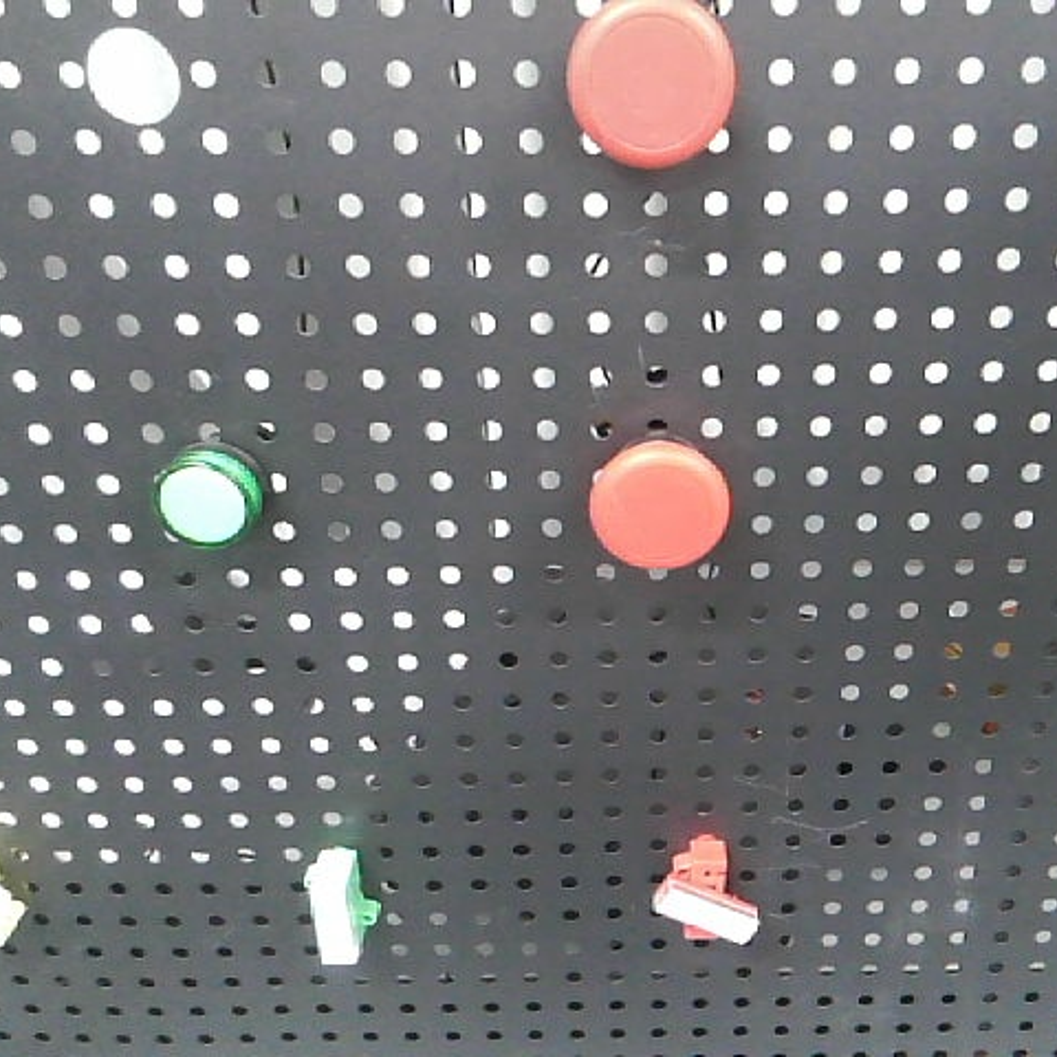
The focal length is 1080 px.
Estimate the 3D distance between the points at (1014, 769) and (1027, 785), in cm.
0.9
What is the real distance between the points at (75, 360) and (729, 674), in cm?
21.2
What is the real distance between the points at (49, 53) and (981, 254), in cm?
24.1
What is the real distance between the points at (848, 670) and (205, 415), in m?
0.209
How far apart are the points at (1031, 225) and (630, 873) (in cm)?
25.1
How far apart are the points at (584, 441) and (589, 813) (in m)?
0.137
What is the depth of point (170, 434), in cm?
30.9
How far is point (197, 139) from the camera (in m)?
0.275
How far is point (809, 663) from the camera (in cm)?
34.8
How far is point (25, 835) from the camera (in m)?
0.377
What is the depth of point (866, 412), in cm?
30.9
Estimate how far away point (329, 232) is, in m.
0.285
